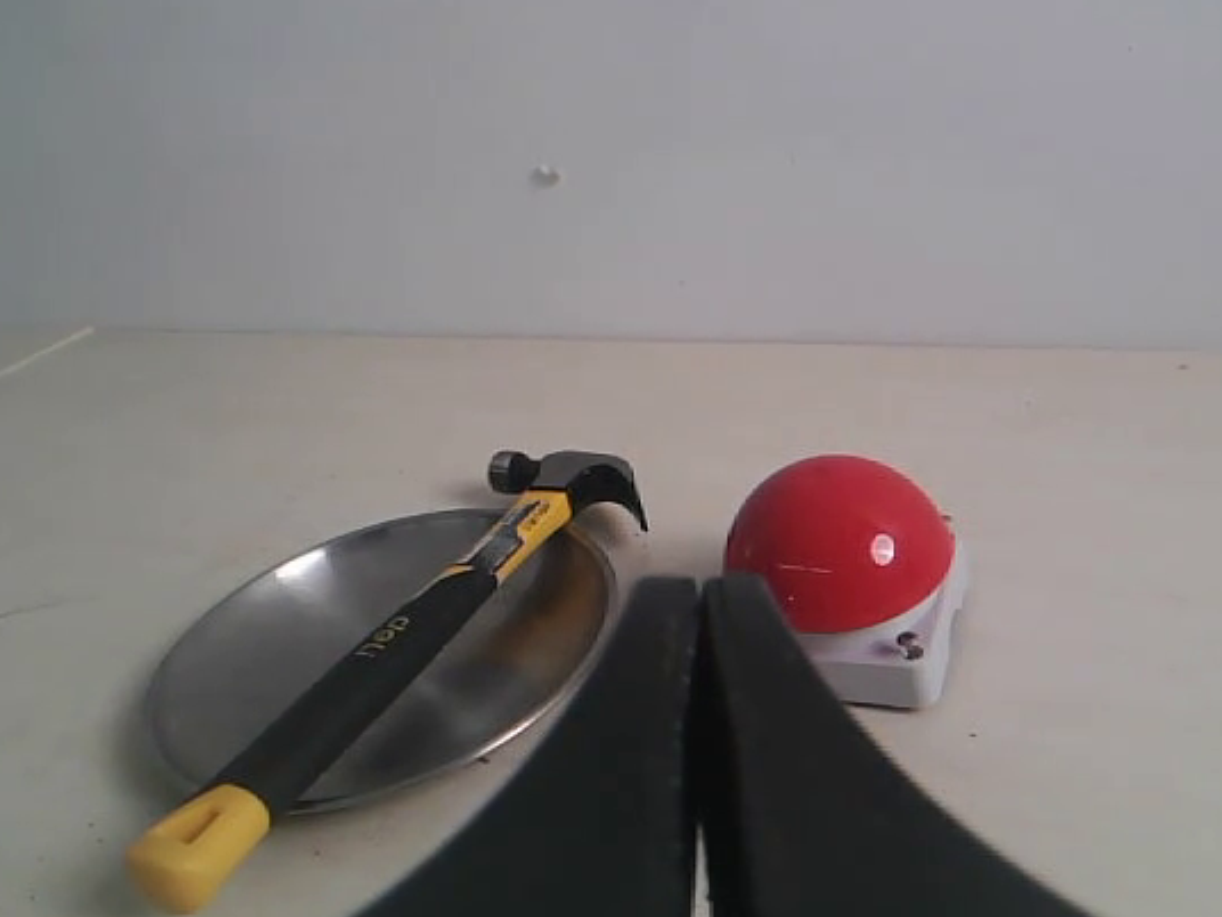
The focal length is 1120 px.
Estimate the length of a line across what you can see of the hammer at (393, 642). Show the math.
Physical span ≈ 27.9 cm
Edges: (129, 868), (611, 456)
Span in the image = √((611 − 129)² + (868 − 456)²) = 634 px
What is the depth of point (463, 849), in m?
0.07
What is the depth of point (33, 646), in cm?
55.4
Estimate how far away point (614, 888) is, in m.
0.07
